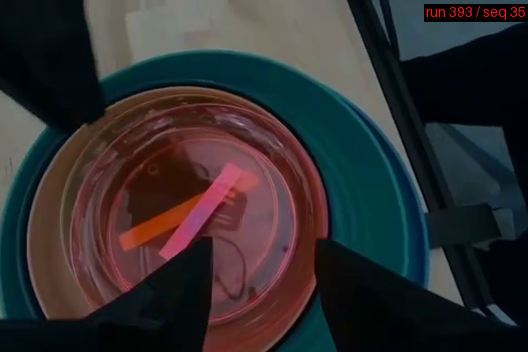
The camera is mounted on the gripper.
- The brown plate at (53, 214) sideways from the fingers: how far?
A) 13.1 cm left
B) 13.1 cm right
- A)
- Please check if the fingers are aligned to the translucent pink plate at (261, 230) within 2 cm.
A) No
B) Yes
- A)
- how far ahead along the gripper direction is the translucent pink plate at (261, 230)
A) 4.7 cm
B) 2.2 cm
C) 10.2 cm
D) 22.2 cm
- C)
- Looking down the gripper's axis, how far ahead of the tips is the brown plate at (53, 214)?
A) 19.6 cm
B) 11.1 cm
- B)
